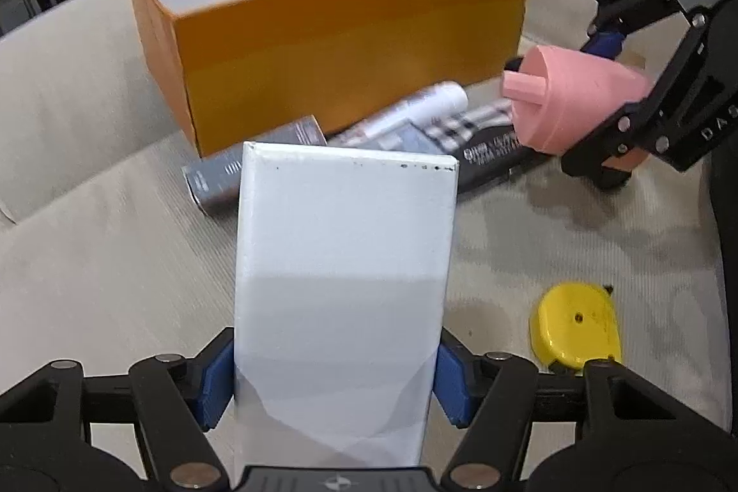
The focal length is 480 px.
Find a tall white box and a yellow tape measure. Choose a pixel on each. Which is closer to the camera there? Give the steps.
Tall white box: pixel (344, 281), depth ≈ 11.5 cm
Yellow tape measure: pixel (577, 324), depth ≈ 22.9 cm
Comparison: 11.5 < 22.9
Answer: tall white box
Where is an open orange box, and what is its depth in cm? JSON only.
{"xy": [335, 38], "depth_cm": 30.1}
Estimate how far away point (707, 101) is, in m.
0.151
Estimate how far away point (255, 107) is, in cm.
30.3
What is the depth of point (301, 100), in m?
0.319
